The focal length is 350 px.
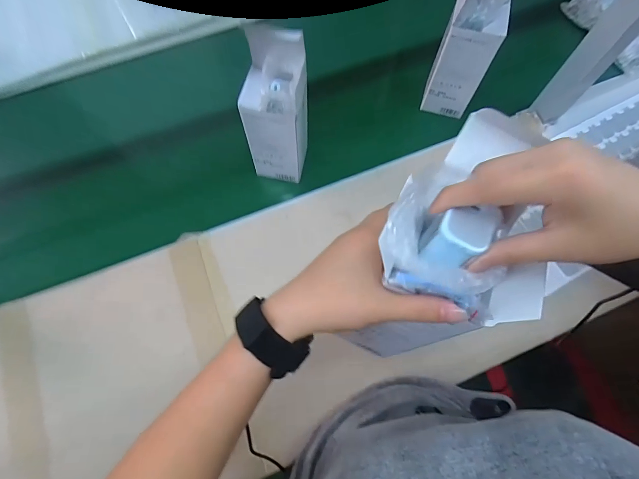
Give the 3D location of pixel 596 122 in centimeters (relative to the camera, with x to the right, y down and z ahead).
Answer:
(47.8, -20.2, 60.4)

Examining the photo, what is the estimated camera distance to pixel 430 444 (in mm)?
201

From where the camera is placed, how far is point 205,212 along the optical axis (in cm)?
97.2

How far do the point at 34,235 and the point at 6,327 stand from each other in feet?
1.356

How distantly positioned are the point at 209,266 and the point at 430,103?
0.461 m

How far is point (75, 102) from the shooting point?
2.500ft

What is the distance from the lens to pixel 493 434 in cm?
19.9

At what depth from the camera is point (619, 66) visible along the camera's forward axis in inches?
25.83

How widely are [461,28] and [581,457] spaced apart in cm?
51.6

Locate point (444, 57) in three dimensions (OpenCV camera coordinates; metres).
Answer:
(0.189, -0.276, 0.530)

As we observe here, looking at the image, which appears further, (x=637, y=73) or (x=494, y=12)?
(x=637, y=73)

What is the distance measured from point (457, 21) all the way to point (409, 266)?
43.8 centimetres

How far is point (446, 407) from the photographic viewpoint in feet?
1.131

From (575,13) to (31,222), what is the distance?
1224 millimetres

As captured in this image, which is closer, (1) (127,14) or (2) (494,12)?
(2) (494,12)

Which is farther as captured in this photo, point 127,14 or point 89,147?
point 89,147

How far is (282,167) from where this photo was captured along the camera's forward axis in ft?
1.776

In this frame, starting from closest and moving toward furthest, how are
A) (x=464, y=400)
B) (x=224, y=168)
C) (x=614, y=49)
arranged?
1. (x=464, y=400)
2. (x=614, y=49)
3. (x=224, y=168)

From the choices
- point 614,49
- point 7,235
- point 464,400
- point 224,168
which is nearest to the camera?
point 464,400

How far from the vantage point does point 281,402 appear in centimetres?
47.0

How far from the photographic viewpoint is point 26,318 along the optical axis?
18.20 inches

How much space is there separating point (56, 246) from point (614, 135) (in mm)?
1157

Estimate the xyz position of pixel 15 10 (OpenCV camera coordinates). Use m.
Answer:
(-0.632, -0.477, 0.728)
